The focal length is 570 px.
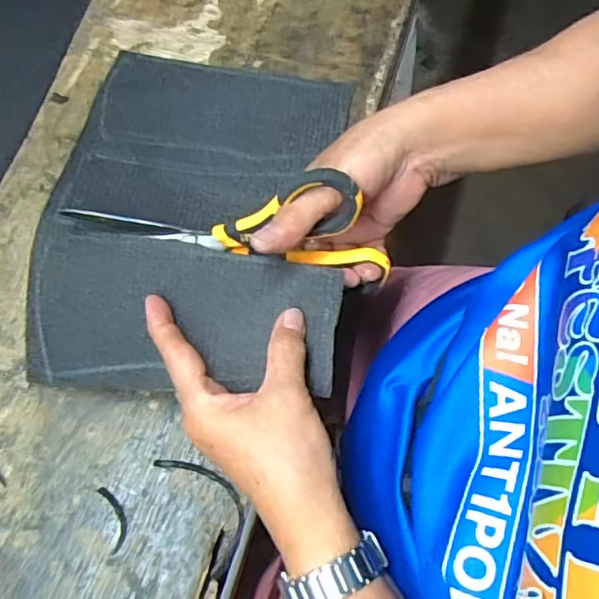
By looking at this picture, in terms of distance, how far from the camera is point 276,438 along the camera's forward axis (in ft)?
0.92

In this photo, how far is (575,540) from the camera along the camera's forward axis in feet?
0.56

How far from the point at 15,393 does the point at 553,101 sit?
0.38 m

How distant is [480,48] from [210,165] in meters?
1.22

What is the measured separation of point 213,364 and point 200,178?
0.16 m

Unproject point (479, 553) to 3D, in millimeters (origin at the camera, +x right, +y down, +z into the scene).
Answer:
(70, 99, 223)

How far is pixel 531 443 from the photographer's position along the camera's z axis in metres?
0.23

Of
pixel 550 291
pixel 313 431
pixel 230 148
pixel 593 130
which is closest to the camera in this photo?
pixel 550 291

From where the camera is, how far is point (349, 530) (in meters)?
0.28

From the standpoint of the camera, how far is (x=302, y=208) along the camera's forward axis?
1.061 ft

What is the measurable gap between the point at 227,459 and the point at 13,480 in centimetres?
15.9

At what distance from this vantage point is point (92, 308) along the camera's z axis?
0.36m

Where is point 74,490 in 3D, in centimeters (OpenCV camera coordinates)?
(-13.9, 11.9, 35.4)

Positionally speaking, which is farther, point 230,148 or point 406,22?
point 406,22

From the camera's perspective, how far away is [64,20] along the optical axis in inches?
19.11

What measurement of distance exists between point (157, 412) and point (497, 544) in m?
0.23

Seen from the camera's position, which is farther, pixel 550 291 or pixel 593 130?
pixel 593 130

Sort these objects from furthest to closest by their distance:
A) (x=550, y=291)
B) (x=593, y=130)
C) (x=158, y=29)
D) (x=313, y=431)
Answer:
(x=158, y=29)
(x=593, y=130)
(x=313, y=431)
(x=550, y=291)

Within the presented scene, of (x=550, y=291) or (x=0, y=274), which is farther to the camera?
(x=0, y=274)

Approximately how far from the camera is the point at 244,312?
34.4 cm

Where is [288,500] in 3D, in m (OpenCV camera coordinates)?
(-0.005, 0.096, 0.273)

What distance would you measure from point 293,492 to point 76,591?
16.2 cm

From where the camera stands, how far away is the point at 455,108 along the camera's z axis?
0.33 metres
